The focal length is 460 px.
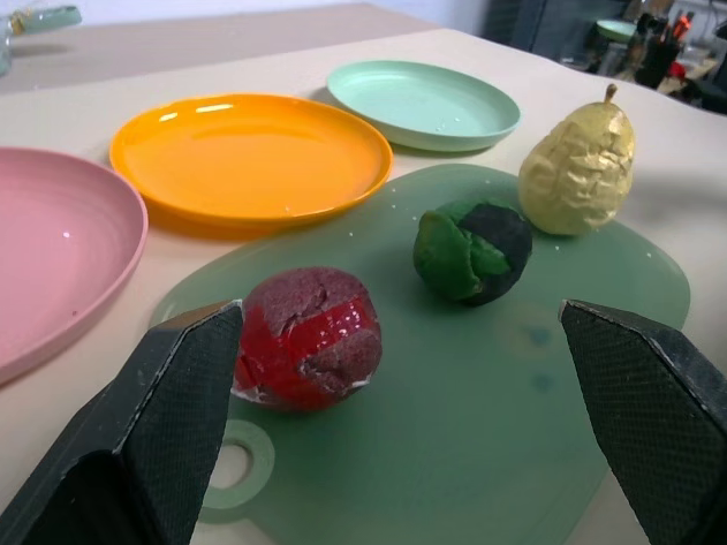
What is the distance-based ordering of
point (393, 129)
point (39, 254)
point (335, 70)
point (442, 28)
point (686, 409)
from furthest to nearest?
point (442, 28) > point (335, 70) > point (393, 129) > point (39, 254) > point (686, 409)

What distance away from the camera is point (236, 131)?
0.376 metres

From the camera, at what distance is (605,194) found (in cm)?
27.4

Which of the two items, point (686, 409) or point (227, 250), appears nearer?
point (686, 409)

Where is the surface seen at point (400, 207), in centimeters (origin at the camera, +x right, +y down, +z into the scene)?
(2.6, -4.5, 31.8)

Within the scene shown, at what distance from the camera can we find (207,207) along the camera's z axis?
0.948 ft

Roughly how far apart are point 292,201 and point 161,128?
13.2 centimetres

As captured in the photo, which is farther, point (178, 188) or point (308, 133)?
point (308, 133)

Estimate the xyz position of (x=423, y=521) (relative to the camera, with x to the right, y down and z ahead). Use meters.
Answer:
(0.021, 0.087, 0.158)

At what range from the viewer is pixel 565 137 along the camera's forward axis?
0.276 meters

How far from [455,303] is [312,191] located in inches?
5.30

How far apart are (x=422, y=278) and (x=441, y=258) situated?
1.9 cm

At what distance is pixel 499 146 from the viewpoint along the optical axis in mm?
424

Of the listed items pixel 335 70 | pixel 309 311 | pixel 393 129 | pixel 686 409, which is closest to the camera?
pixel 686 409

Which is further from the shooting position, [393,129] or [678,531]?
[393,129]

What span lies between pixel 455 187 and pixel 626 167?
11.7cm

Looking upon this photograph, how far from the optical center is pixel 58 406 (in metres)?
0.178

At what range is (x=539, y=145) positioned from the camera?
294 mm

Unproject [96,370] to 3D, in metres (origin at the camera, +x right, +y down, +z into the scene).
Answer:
(-0.114, 0.042, 0.192)

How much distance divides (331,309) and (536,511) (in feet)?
0.346

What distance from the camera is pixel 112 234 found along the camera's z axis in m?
0.254

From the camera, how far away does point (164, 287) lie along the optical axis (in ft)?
0.768

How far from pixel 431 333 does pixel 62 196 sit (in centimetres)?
23.6
